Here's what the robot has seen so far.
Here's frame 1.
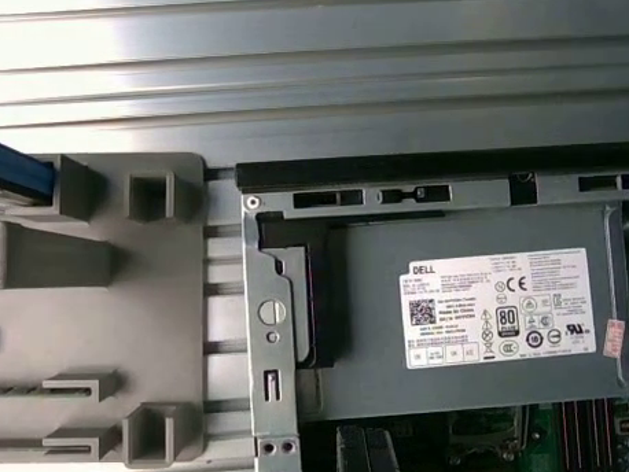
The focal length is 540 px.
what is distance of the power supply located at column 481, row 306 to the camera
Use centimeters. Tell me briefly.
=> Maybe 22 centimetres.
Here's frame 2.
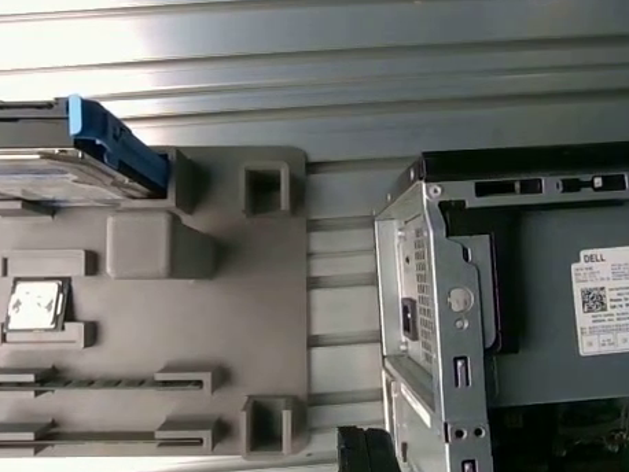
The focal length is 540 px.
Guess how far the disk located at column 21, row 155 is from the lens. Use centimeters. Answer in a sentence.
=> Its depth is about 23 centimetres.
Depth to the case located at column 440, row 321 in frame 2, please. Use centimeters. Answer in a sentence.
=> The camera is 20 centimetres from the case located at column 440, row 321 in frame 2.
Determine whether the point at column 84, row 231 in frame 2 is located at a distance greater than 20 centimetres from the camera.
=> yes
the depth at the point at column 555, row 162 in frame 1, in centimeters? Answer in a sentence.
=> The depth is 21 centimetres.
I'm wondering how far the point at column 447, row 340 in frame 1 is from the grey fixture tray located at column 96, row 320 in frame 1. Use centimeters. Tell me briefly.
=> Roughly 25 centimetres.
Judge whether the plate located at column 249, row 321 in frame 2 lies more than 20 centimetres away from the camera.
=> yes
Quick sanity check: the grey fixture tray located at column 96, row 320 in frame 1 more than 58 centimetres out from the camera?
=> no
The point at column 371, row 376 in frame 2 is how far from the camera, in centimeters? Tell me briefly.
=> Looks like 37 centimetres.
